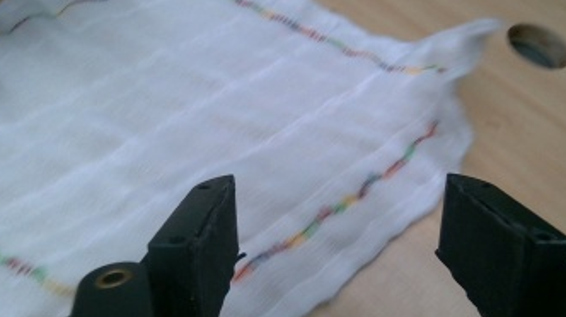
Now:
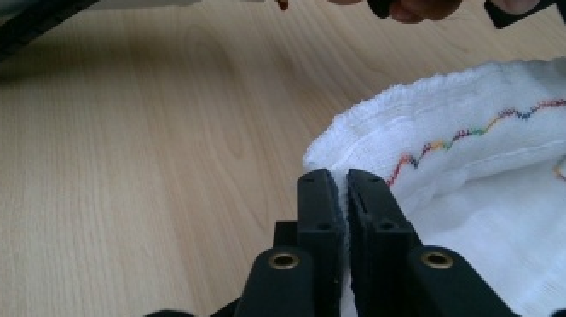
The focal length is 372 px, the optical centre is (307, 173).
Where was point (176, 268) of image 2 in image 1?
out of view
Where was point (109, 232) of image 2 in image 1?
out of view
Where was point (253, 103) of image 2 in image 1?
out of view
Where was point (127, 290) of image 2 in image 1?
out of view
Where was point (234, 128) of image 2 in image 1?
out of view
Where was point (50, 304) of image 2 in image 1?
out of view
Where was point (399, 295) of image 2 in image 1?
on the gripper
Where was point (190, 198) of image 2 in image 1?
out of view
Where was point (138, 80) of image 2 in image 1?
out of view
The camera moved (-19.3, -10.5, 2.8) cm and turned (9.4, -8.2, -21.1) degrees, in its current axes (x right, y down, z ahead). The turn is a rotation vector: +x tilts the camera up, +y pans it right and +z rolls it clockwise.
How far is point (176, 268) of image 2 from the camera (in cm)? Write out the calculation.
In image 1: out of view, so can't triangulate
Estimated depth ≈ 16.8 cm
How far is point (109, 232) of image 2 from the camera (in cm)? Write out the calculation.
In image 1: out of view, so can't triangulate
Estimated depth ≈ 17.2 cm
